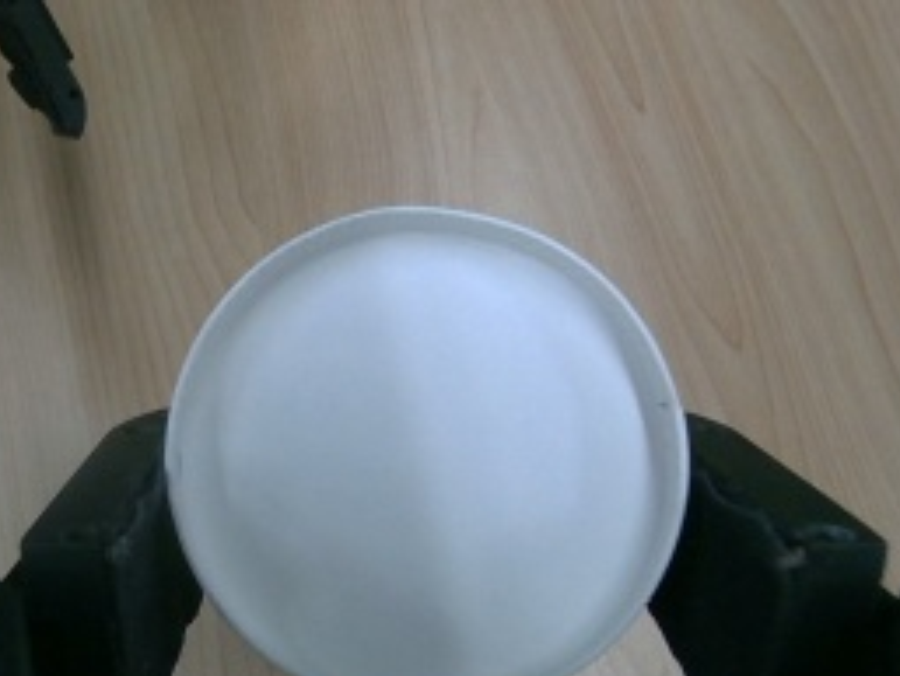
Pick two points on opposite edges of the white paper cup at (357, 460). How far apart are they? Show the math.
Physical size ~ 5.5 cm
Opposite edges: (166, 460), (684, 460)
Apparent size = 684 - 166 = 518 px
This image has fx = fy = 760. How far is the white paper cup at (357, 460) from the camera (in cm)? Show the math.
Depth = focal length * physical size / apparent size = 760 * 5.5 / 518 = 8.1 cm
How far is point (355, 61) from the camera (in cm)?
29.9
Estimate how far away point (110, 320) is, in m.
0.281
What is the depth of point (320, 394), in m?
0.083
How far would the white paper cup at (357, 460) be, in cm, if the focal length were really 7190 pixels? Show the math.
Depth = focal length * physical size / apparent size = 7190 * 5.5 / 518 = 76.3 cm
